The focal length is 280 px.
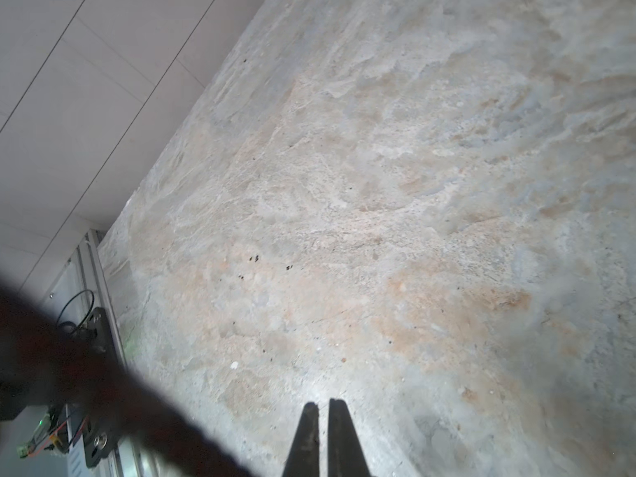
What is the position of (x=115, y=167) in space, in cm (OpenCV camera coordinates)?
(-38.6, -12.5, 55.2)

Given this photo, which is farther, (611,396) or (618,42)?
(618,42)

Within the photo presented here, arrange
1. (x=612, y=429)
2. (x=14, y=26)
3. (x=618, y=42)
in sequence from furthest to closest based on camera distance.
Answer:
1. (x=14, y=26)
2. (x=618, y=42)
3. (x=612, y=429)

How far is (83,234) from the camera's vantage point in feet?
1.862

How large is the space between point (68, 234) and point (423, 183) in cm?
65.7

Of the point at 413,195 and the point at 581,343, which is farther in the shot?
the point at 413,195

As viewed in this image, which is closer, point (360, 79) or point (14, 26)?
point (360, 79)

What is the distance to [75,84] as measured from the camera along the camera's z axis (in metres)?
0.474

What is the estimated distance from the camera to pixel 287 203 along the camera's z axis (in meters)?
0.307

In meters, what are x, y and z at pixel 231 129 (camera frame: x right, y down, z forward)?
(-0.129, -0.149, 0.427)

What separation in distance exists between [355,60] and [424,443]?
0.355 m

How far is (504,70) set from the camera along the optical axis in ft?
0.759

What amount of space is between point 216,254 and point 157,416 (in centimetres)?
17.5

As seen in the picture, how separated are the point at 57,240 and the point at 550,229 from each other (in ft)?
2.455

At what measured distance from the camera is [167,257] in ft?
1.289

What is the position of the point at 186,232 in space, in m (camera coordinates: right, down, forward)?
(-0.182, -0.006, 0.391)

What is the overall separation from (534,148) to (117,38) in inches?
23.76

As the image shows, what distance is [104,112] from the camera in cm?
50.9

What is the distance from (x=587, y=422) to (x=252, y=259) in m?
0.280

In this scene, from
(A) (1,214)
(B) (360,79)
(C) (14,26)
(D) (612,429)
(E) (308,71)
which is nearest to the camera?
(D) (612,429)

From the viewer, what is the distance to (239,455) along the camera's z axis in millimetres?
227

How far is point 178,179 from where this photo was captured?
458 mm

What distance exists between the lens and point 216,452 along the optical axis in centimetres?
24.0
